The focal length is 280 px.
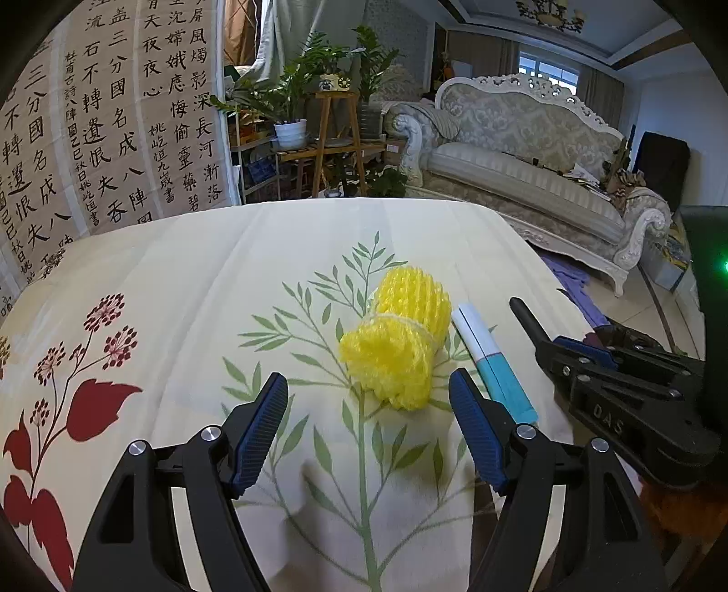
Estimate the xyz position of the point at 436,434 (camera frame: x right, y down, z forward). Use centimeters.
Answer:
(3.6, 6.7, 13.2)

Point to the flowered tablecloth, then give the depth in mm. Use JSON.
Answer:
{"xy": [182, 282], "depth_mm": 211}

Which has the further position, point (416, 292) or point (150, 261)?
point (150, 261)

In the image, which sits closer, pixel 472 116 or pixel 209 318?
pixel 209 318

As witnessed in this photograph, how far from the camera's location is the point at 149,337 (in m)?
0.164

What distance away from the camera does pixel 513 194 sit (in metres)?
1.301

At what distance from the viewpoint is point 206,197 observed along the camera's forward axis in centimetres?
90.4

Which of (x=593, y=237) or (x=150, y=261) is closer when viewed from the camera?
(x=150, y=261)

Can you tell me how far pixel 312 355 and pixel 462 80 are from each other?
8.066ft

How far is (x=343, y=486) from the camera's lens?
0.111 meters

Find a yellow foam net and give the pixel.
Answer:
(400, 346)

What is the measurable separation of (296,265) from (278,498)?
180mm

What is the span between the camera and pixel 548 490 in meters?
0.048

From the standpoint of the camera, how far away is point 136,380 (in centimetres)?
13.6

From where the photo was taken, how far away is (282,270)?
226mm

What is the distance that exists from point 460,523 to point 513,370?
0.332 feet

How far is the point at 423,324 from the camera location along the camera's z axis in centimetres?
13.0

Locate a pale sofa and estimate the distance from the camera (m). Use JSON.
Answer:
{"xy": [523, 173], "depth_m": 1.239}

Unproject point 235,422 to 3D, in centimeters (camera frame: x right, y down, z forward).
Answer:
(-4.4, 3.9, 8.0)

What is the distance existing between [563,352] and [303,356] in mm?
163
